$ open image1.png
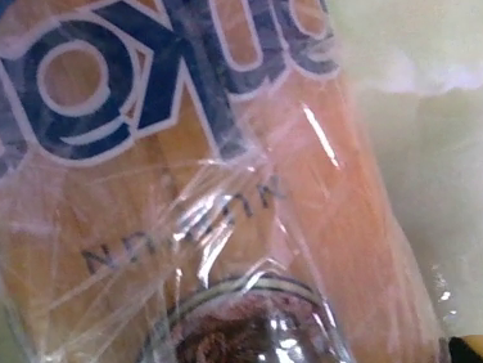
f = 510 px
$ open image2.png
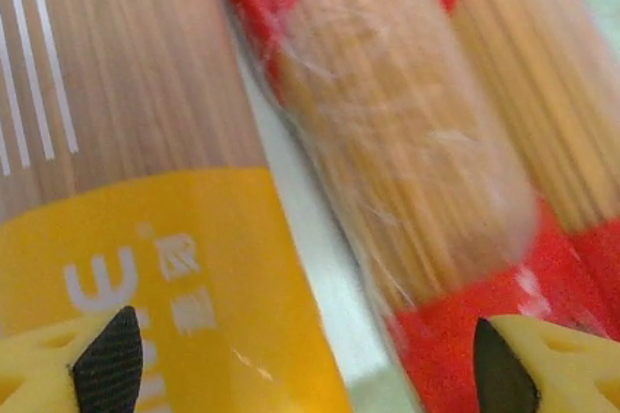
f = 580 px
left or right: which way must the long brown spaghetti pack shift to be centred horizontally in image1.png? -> right
